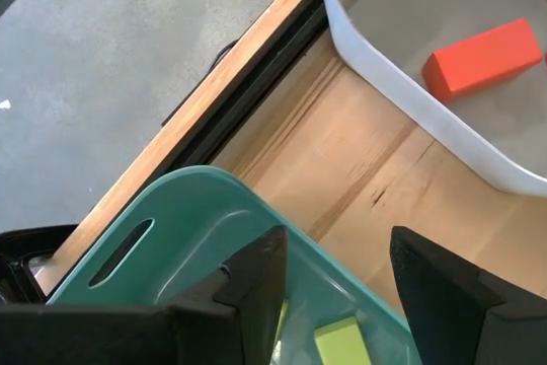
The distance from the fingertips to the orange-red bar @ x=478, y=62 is 0.156 m.
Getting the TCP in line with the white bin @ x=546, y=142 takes 0.146 m right and 0.008 m up.
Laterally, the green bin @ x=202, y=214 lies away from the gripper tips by 0.083 m left.
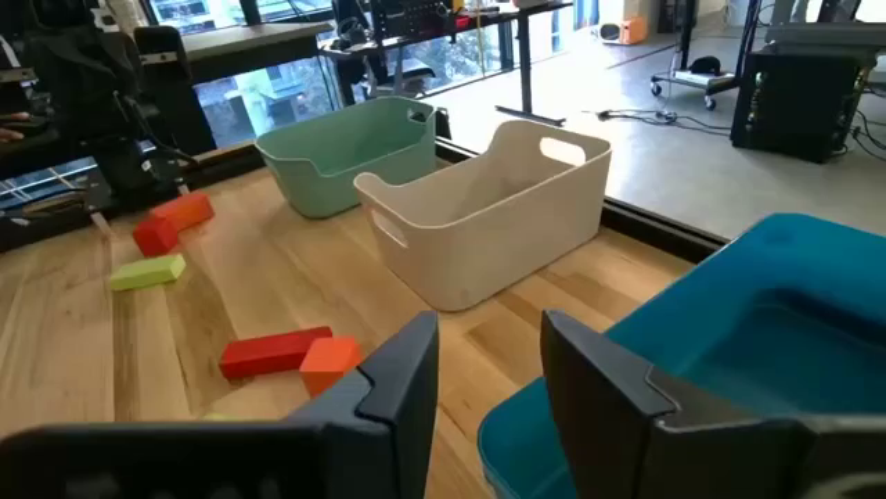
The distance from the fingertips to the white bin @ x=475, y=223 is 0.202 m.
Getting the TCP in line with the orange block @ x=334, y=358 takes 0.084 m left and 0.106 m down.
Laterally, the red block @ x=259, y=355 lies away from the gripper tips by 0.147 m left.
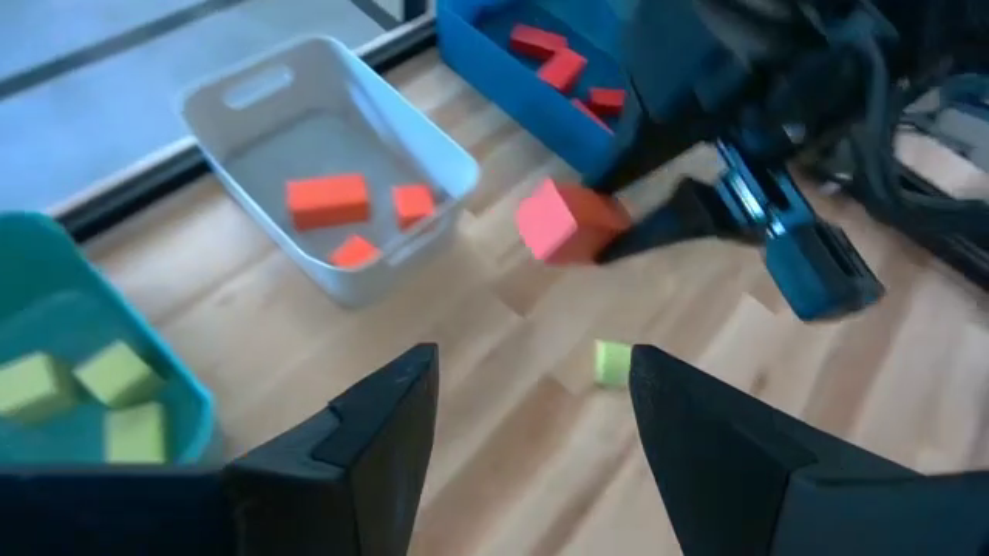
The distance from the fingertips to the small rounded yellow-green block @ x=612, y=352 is 0.297 m.
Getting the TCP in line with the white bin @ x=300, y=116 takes 0.188 m left and 0.043 m up.
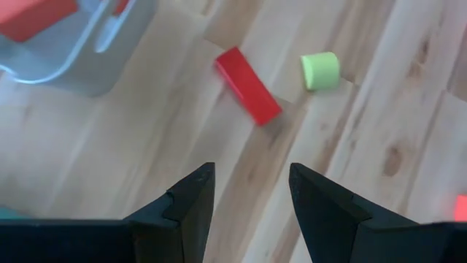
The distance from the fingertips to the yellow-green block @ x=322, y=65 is 0.161 m.
